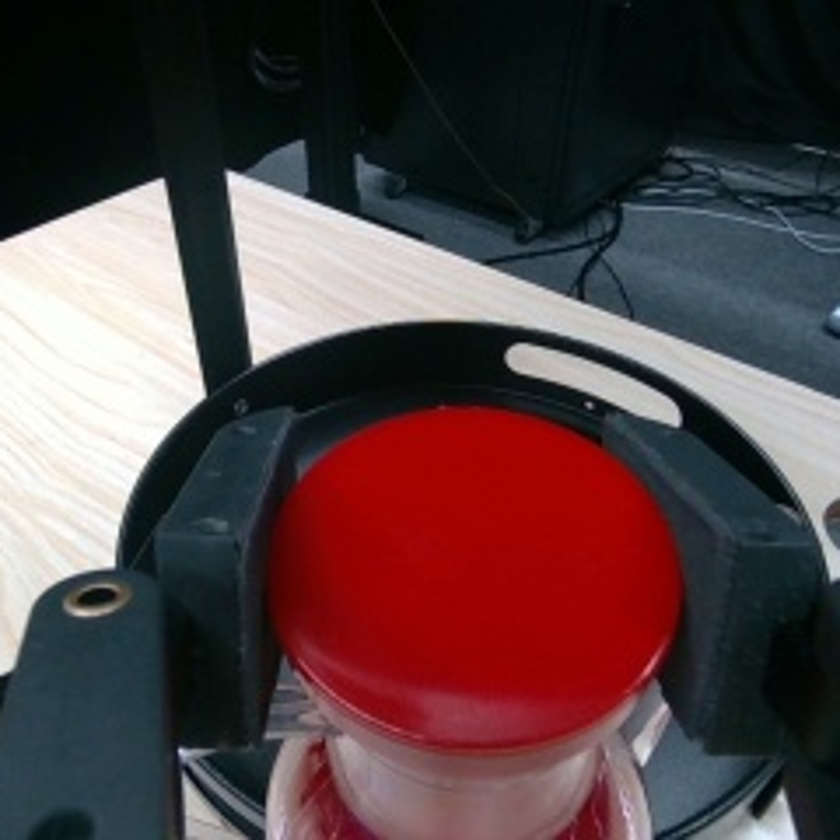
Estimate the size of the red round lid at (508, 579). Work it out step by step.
True size ≈ 4.2 cm
Endpoints: (271, 579), (677, 579)
Size in pixels = 677 − 271 = 406 px
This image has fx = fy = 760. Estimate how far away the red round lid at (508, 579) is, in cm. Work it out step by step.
Depth = focal length × true size / size in pixels = 760 × 4.2 / 406 = 7.9 cm
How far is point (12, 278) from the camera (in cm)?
49.6
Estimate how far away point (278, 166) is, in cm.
198.1
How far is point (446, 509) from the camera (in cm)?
8.4
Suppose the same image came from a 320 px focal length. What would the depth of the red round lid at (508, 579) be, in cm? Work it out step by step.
Depth = focal length × true size / size in pixels = 320 × 4.2 / 406 = 3.3 cm
